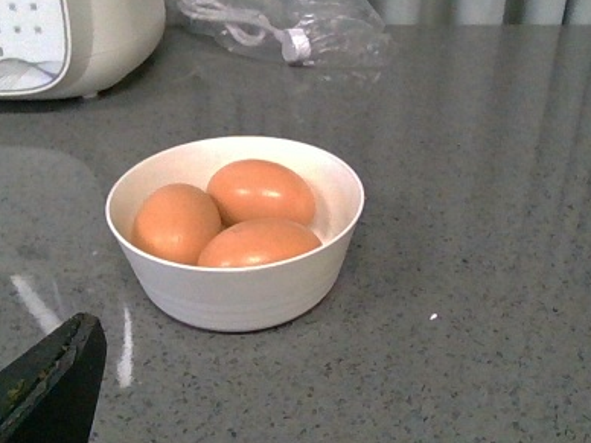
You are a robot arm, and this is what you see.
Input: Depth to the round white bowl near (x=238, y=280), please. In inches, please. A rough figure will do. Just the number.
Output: 9
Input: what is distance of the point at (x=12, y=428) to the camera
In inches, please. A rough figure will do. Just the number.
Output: 3
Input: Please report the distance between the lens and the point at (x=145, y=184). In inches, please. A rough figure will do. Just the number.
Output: 12
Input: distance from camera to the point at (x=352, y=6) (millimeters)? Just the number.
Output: 588
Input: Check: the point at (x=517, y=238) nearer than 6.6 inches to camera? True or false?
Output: False.
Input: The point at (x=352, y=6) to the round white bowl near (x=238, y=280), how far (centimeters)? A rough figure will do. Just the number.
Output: 43
